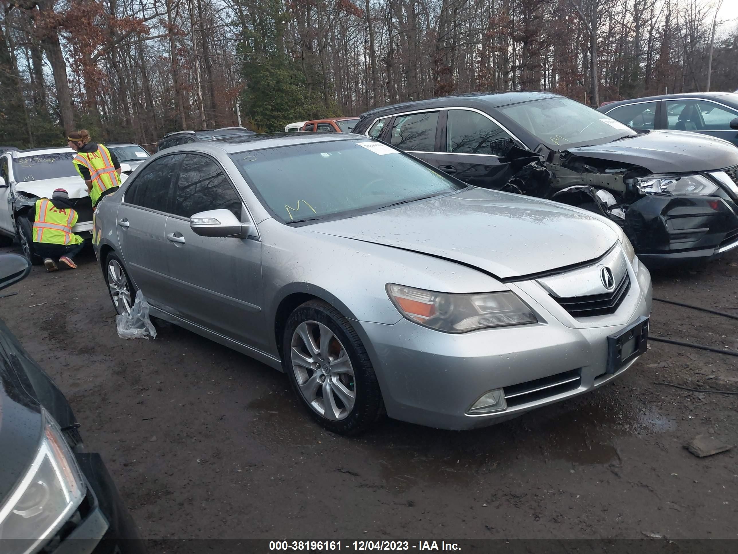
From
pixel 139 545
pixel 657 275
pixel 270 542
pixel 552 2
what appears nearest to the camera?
pixel 139 545

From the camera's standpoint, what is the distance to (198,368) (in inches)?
175

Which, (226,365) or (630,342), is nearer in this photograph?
(630,342)

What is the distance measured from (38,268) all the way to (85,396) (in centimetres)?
557

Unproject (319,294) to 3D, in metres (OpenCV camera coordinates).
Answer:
(-0.25, 0.09, 3.10)

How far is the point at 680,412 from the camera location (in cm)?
320

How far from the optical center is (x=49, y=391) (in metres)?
2.16

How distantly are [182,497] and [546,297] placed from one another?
1.97 m

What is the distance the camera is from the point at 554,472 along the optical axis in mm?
2789

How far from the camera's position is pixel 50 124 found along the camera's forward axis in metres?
30.6

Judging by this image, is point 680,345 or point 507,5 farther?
point 507,5

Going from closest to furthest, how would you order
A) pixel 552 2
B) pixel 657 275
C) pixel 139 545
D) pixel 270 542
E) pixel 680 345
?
1. pixel 139 545
2. pixel 270 542
3. pixel 680 345
4. pixel 657 275
5. pixel 552 2

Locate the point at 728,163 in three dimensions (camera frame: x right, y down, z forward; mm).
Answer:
(3223, -1021, 5375)

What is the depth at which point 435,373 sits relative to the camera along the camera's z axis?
2.68 metres

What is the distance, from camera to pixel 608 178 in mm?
5312

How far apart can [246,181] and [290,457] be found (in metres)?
1.73

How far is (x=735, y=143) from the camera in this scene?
7.56 m

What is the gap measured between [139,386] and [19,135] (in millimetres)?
31857

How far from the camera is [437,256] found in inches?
114

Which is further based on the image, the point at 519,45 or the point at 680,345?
the point at 519,45

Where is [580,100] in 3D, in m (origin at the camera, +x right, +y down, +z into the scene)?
(14.30, -11.93, 40.56)

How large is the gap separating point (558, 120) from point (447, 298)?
412 cm

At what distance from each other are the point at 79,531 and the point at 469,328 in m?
1.72
